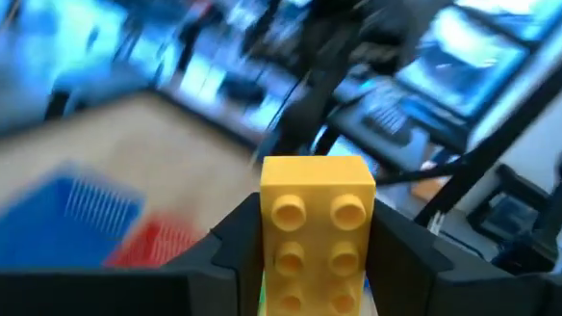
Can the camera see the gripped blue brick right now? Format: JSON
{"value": false}

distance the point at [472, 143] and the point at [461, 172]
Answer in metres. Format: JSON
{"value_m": 2.656}

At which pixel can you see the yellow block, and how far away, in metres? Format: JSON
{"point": [316, 231], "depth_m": 0.088}

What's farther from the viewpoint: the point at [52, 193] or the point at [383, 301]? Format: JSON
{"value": "point at [52, 193]"}

